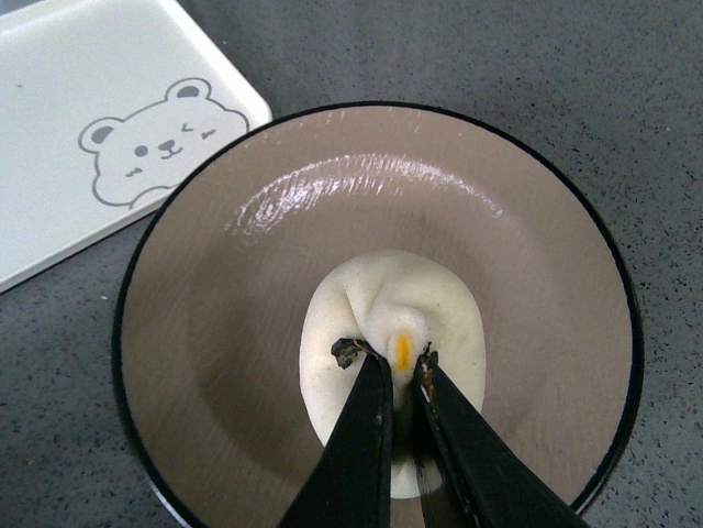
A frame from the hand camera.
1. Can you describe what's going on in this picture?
A dark two-fingered gripper reaches over a pale, bun-like item with a small yellow-orange mark, which sits in a round beige dish with a black rim. The dish rests on a speckled grey surface, and part of a white tray with a bear drawing shows at the upper left.
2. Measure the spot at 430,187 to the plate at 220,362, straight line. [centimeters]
13.7 cm
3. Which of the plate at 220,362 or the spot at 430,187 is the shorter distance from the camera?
The plate at 220,362
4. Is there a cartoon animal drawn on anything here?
Yes, a winking bear is drawn on the white tray.
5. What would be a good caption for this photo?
A robot gripper reaches for a pale bun-like item in a beige dish.
